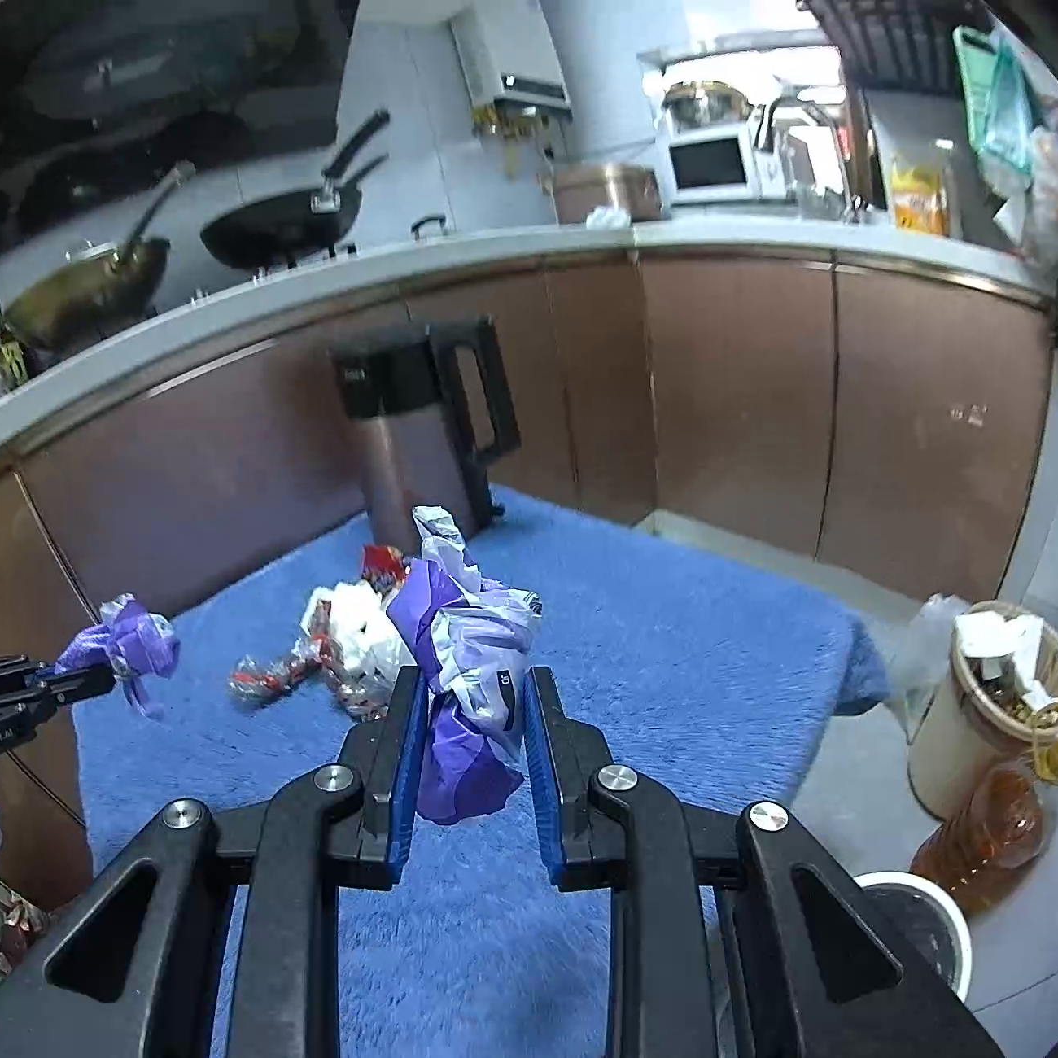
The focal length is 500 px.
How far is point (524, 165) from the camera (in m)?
1.274
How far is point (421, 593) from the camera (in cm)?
12.4
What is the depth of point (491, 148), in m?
1.189
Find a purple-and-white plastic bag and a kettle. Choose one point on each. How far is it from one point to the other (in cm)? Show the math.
Purple-and-white plastic bag: pixel (465, 630), depth ≈ 11.4 cm
Kettle: pixel (398, 376), depth ≈ 47.1 cm
Difference across the image ≈ 20.6 cm
Depth difference = 47.1 − 11.4 = 35.7 cm
Total distance = √(difference across the image² + depth difference²) = √(20.6² + 35.7²) = 41.2 cm
